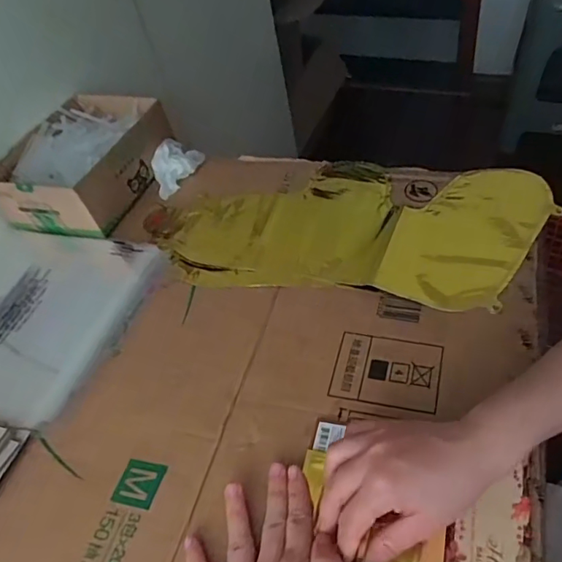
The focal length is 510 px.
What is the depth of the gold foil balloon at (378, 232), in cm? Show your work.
Edges: (146, 222), (536, 240)
True span ≈ 42.6 cm
Span in the image = √((536 - 146)² + (240 - 222)²) = 390 px
Distance from the camera = focal length × true span / span in the image = 510 × 42.6 / 390 = 55.7 cm
